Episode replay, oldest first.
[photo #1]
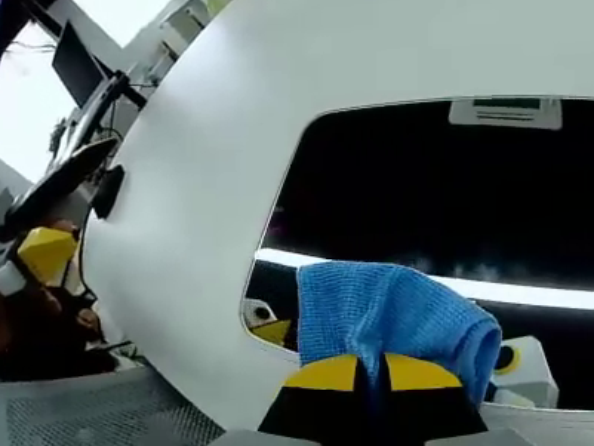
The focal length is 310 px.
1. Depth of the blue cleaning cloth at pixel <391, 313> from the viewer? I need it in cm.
10.9 centimeters.
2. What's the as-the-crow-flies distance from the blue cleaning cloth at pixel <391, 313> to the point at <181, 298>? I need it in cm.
18.9 centimeters.
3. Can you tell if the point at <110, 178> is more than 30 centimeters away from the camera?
Yep.
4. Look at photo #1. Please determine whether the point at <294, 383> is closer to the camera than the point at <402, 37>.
Yep.
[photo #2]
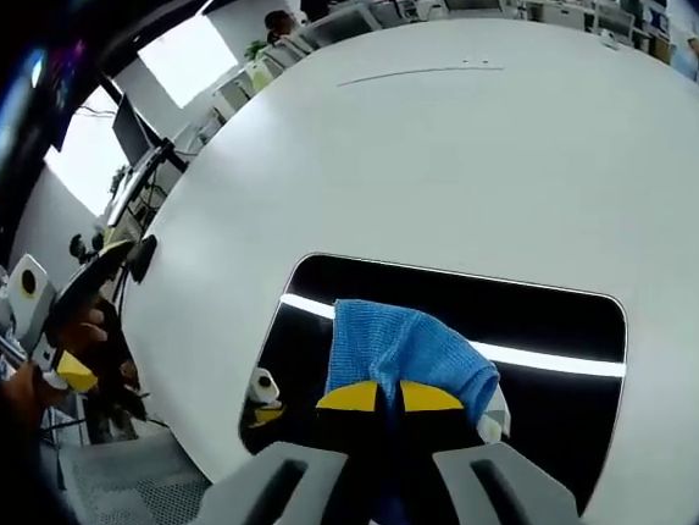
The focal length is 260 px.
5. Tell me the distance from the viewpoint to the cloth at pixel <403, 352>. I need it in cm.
10.9 centimeters.
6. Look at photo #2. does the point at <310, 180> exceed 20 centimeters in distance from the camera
Yep.
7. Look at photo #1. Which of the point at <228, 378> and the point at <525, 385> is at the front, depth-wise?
The point at <525, 385>.
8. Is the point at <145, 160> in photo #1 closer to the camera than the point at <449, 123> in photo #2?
Nope.
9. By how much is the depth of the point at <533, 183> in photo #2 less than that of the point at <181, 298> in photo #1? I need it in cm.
9.1 centimeters.
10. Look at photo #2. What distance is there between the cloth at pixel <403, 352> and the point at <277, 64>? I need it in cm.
237.6 centimeters.
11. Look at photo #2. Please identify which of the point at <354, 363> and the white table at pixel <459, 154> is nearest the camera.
The point at <354, 363>.
